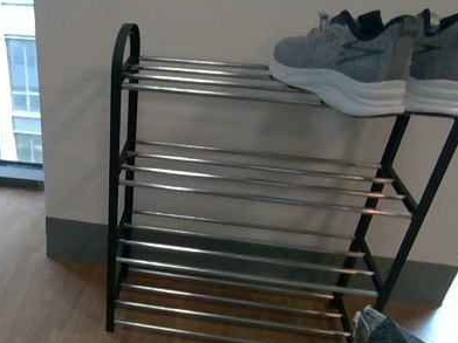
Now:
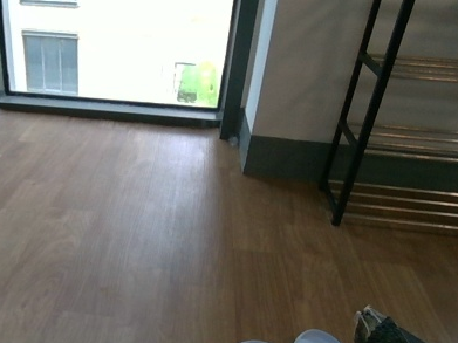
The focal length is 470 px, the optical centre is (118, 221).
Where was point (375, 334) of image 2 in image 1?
on the gripper
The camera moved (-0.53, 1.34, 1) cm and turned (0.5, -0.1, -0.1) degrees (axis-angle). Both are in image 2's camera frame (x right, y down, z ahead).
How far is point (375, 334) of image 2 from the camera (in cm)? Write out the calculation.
Same point in image 1: it moves with the camera, so can't triangulate
Depth ≈ 9.2 cm
